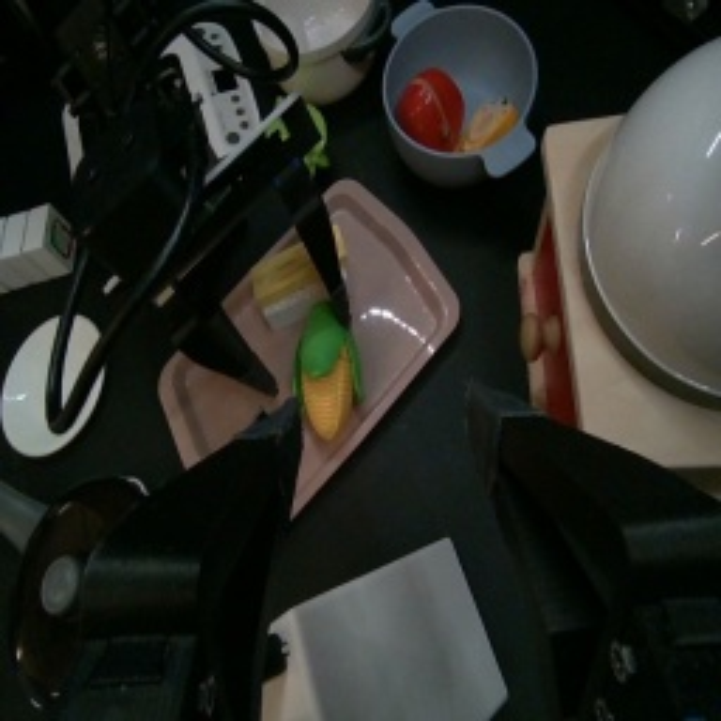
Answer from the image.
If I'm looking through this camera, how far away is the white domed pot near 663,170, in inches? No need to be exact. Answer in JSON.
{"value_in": 7}

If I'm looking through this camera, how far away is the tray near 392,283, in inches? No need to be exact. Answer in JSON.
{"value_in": 14}

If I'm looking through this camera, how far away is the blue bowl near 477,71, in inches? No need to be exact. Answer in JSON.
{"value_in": 15}

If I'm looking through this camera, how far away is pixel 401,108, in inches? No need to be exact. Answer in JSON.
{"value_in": 14}

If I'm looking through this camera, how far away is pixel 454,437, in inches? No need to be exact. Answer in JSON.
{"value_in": 13}

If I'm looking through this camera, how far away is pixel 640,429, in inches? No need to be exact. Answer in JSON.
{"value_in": 8}

